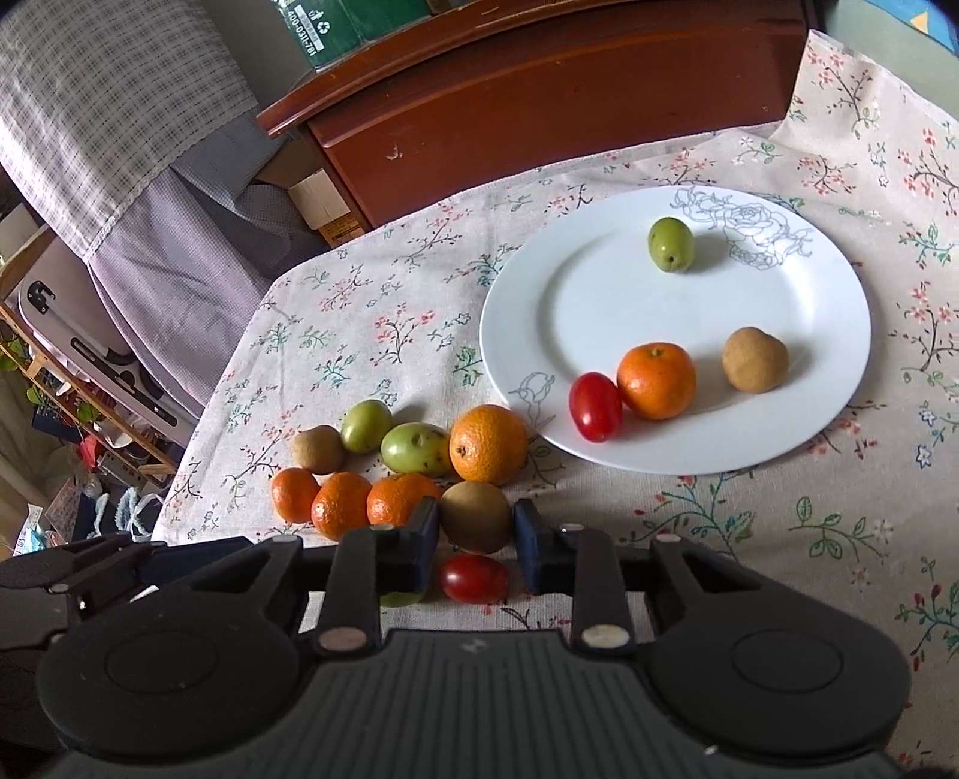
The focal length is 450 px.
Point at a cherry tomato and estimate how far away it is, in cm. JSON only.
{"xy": [594, 406], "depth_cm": 16.2}
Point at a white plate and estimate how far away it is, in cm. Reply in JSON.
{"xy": [826, 419], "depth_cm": 13.0}
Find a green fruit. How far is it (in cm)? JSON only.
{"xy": [671, 244], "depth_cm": 20.2}
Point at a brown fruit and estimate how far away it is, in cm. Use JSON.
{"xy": [753, 358], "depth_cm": 14.7}
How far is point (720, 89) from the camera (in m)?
0.24
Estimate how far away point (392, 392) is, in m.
0.26
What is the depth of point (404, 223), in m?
0.38
